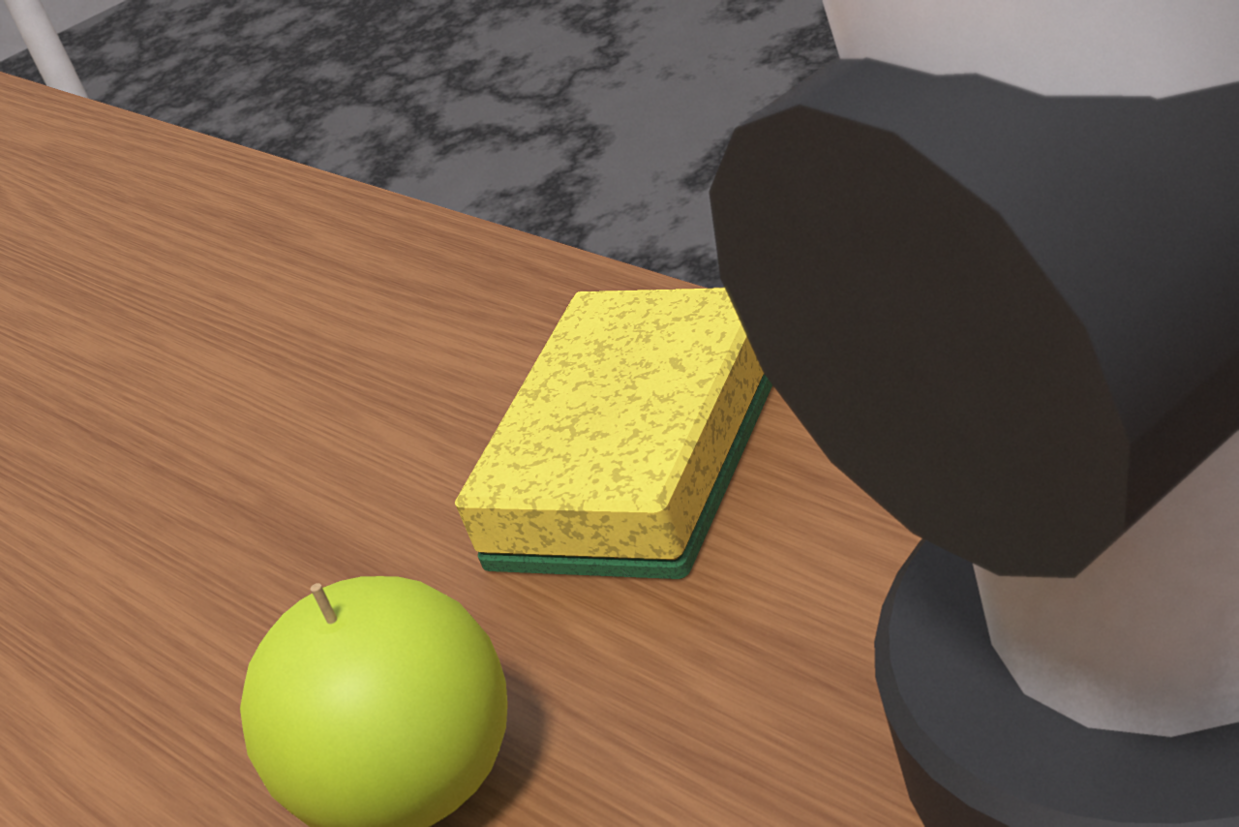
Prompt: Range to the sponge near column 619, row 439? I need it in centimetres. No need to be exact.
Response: 52 centimetres

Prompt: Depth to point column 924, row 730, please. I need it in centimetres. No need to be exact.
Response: 40 centimetres

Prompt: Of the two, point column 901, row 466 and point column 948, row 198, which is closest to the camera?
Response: Point column 948, row 198

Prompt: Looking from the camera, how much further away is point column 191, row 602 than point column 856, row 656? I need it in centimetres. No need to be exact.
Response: 9 centimetres

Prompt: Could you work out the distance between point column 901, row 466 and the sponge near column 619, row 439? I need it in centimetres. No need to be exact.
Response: 17 centimetres

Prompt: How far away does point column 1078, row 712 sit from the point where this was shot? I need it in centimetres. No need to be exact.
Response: 39 centimetres

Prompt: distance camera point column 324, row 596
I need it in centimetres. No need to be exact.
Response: 44 centimetres

